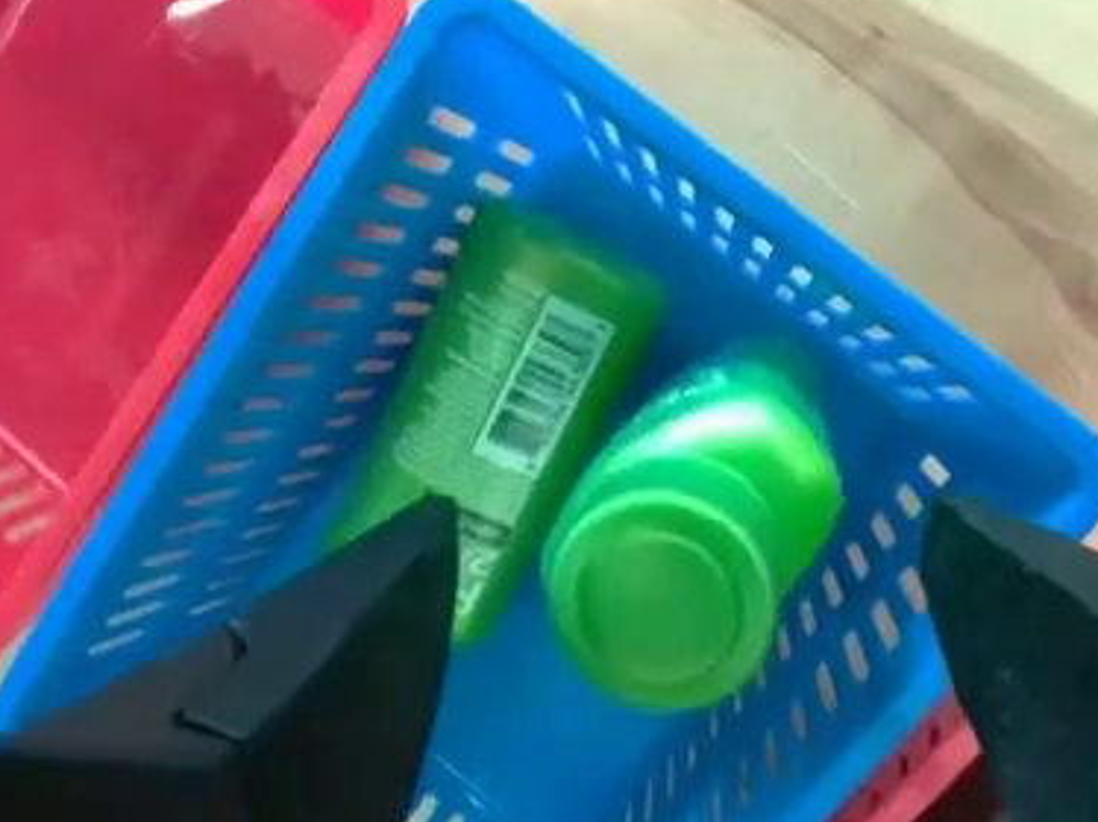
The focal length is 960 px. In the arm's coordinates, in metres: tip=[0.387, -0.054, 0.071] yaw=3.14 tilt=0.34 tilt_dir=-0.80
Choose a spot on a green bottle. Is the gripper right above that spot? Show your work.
Green bottle: pixel (700, 512)
Spot straight below the gripper: (715, 549)
Offset right in the picture ~ -0.002 m
Offset up in the picture ~ 0.005 m
Picture right, in the arm's axes = (cos(yaw), sin(yaw)) = (cos(3.14), sin(3.14)) = (-1.000, 0.002)
Picture up, in the arm's axes = (-sin(yaw), cos(yaw)) = (-0.002, -1.000)
Move = offset right * picture right + offset up * picture up = -0.002 * (-1.000, 0.002) + 0.005 * (-0.002, -1.000) = (0.002, -0.005) m
Goal = tip + move = (0.387, -0.054) + (0.002, -0.005) = (0.389, -0.059) m
Length of the move = sqrt(0.002**2 + (-0.005)**2) = 0.005 m
Lined up (within 0.02 m)? 0.005 < 0.02, so yes
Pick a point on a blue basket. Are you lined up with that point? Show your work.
Blue basket: pixel (603, 811)
Spot straight below the gripper: (715, 549)
Offset right in the picture ~ -0.034 m
Offset up in the picture ~ -0.081 m
Picture right, in the arm's axes = (cos(yaw), sin(yaw)) = (cos(3.14), sin(3.14)) = (-1.000, 0.002)
Picture up, in the arm's axes = (-sin(yaw), cos(yaw)) = (-0.002, -1.000)
Move = offset right * picture right + offset up * picture up = -0.034 * (-1.000, 0.002) + (-0.081) * (-0.002, -1.000) = (0.034, 0.081) m
Goal = tip + move = (0.387, -0.054) + (0.034, 0.081) = (0.421, 0.027) m
Length of the move = sqrt(0.034**2 + 0.081**2) = 0.088 m
Lined up (within 0.02 m)? 0.088 >= 0.02, so no
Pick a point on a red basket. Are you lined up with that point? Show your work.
Red basket: pixel (33, 54)
Spot straight below the gripper: (715, 549)
Offset right in the picture ~ -0.158 m
Offset up in the picture ~ 0.078 m
Picture right, in the arm's axes = (cos(yaw), sin(yaw)) = (cos(3.14), sin(3.14)) = (-1.000, 0.002)
Picture up, in the arm's axes = (-sin(yaw), cos(yaw)) = (-0.002, -1.000)
Move = offset right * picture right + offset up * picture up = -0.158 * (-1.000, 0.002) + 0.078 * (-0.002, -1.000) = (0.158, -0.078) m
Goal = tip + move = (0.387, -0.054) + (0.158, -0.078) = (0.545, -0.132) m
Length of the move = sqrt(0.158**2 + (-0.078)**2) = 0.176 m
Lined up (within 0.02 m)? 0.176 >= 0.02, so no
